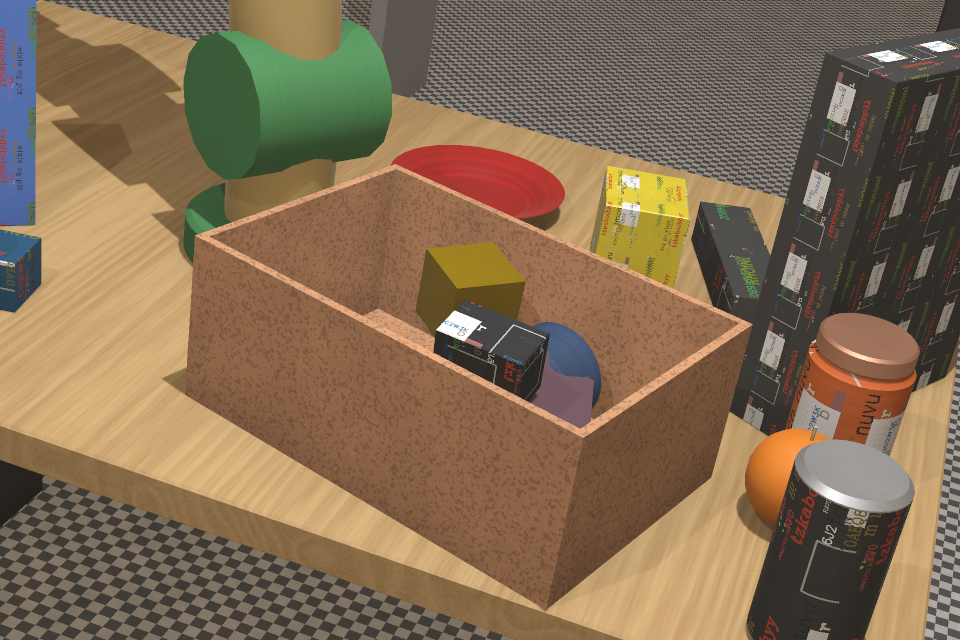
Query: What is the distance between the camera and the block near (468, 282)? A rough figure will do.
Result: 38 inches
Query: Give the depth of the jar near (856, 381) relative to the camera. A rough figure will do.
Result: 38 inches
Query: What's the camera depth reading for the can near (831, 544)? A rough figure will do.
Result: 31 inches
Query: Estimate depth: the box near (494, 348). A rough figure will do.
Result: 35 inches
Query: Tell me by how much the spot at pixel (526, 186) is farther from the camera than the spot at pixel (403, 303). A rough figure will do.
Result: 10 inches
Query: How far does the camera sit from the spot at pixel (822, 333)? A rough figure will do.
Result: 38 inches
Query: how far is the spot at pixel (217, 446) from the can near (831, 544) in real life
A rough figure will do.
Result: 15 inches
Query: When you look at this picture and think about how far things are from the camera, which would you say is nearer, the spot at pixel (916, 367) or the spot at pixel (651, 477)?
Result: the spot at pixel (651, 477)
